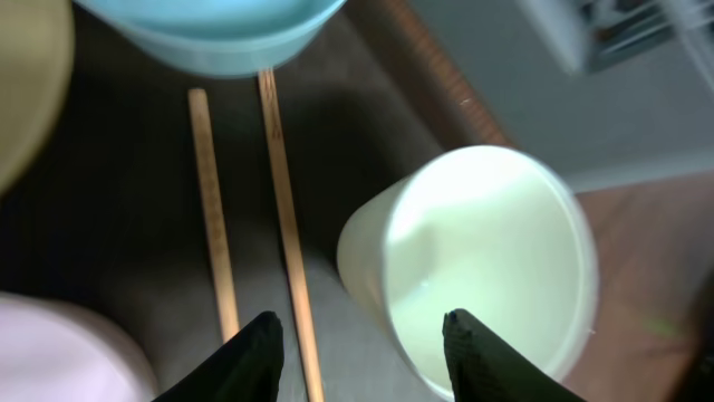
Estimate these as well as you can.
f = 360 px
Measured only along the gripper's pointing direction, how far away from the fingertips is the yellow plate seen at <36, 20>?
Approximately 84 millimeters.
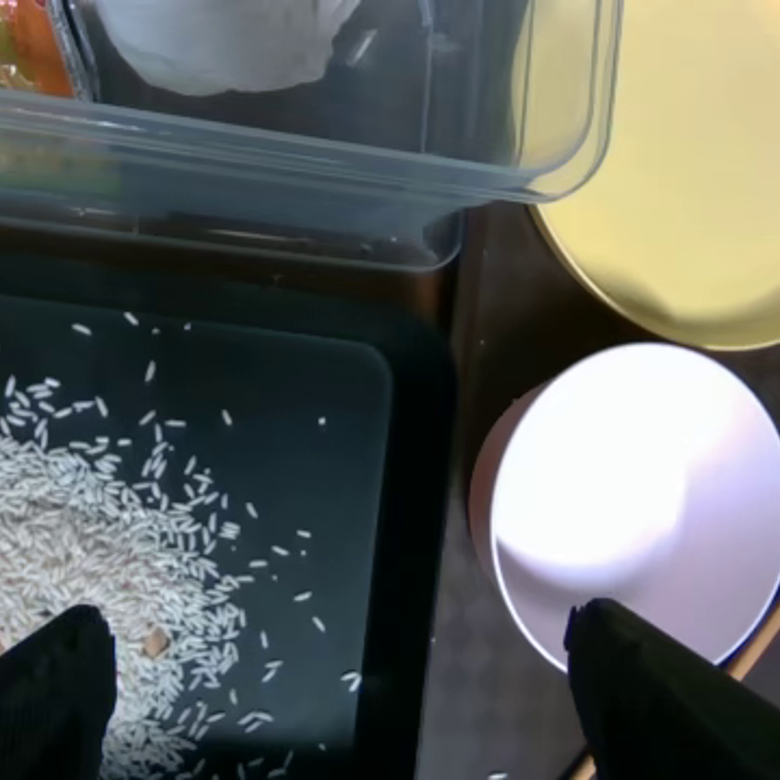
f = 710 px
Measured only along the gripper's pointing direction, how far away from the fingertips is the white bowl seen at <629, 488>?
Approximately 169 millimeters.
